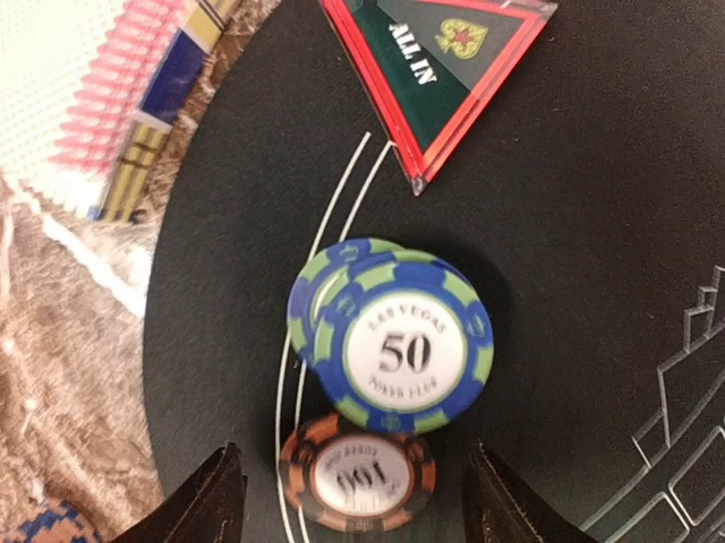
### Tell me the distance between the camera and the chip located at (354, 480). Measure in mm. Answer in JSON.
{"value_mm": 94}

